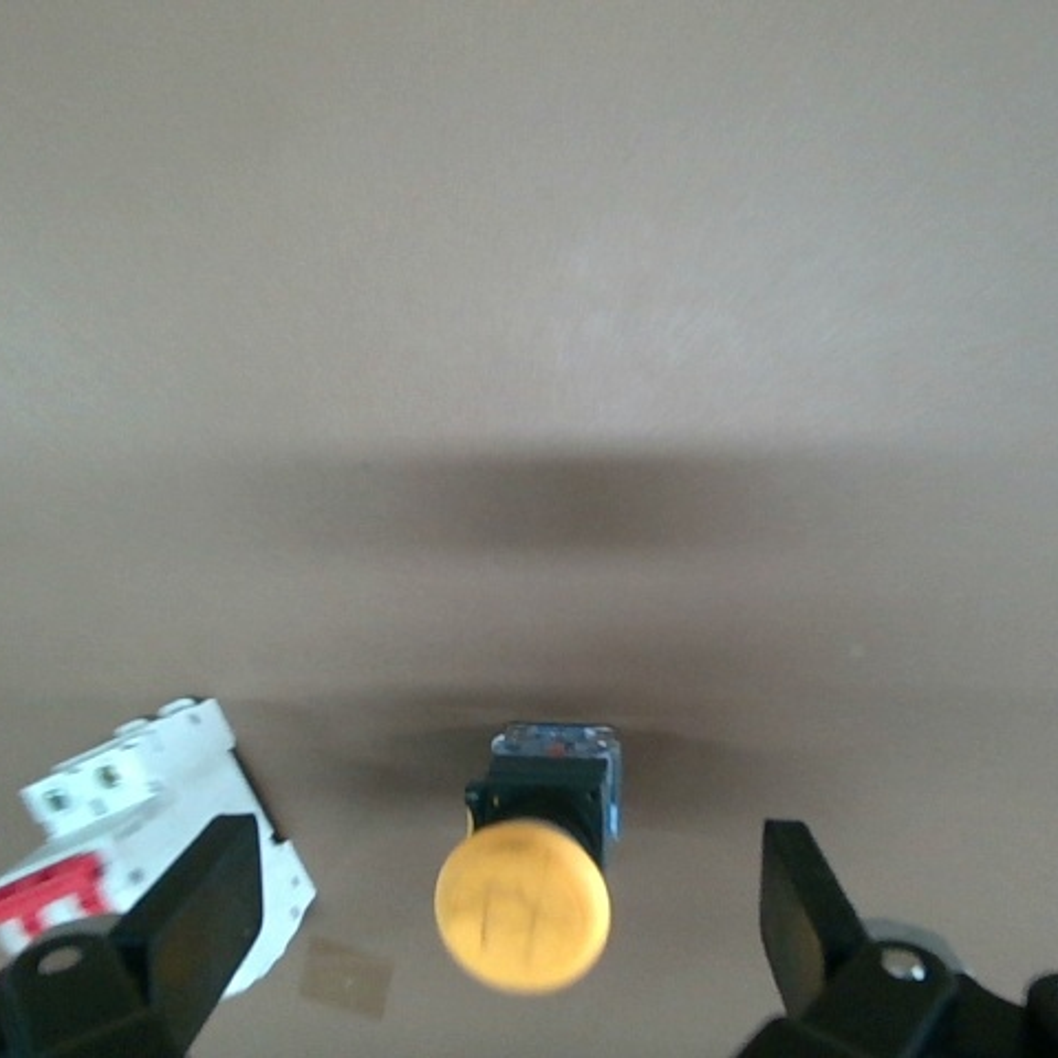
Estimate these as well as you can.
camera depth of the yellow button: 18.3 centimetres
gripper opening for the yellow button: 3.8 centimetres
